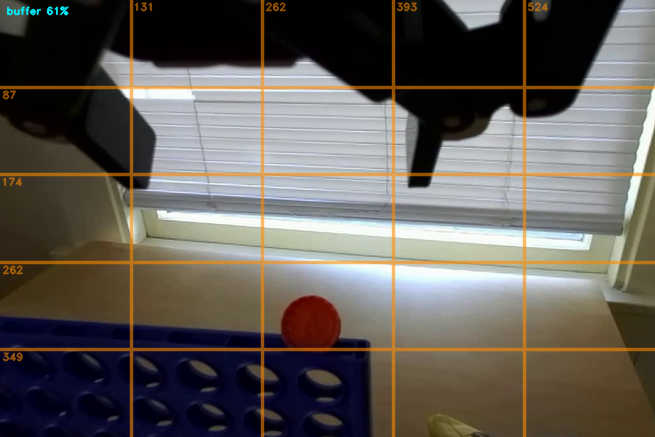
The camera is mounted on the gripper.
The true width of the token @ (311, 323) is 31 mm.
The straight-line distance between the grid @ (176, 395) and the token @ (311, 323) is 97 mm.
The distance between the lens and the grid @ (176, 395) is 272 mm.
